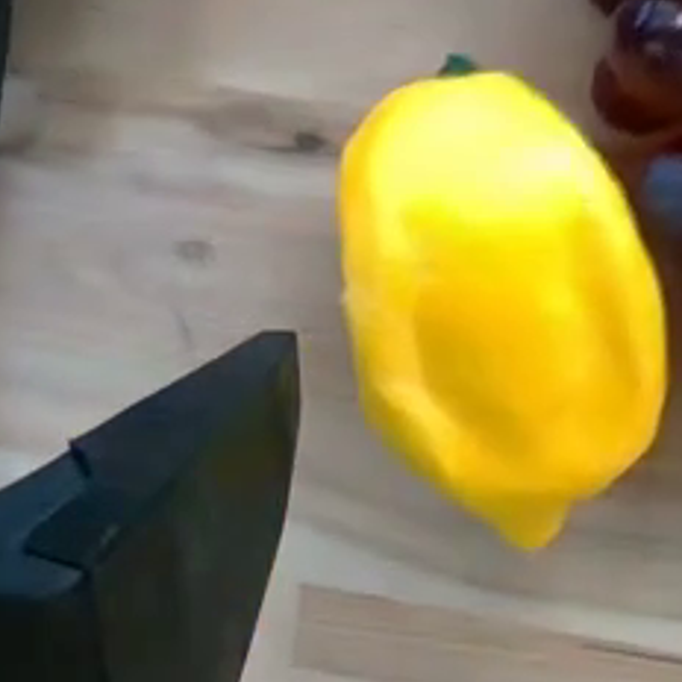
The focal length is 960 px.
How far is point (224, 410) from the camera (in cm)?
8.1
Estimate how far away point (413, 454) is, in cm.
13.3
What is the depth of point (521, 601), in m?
0.173
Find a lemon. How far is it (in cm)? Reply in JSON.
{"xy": [504, 301], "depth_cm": 12.8}
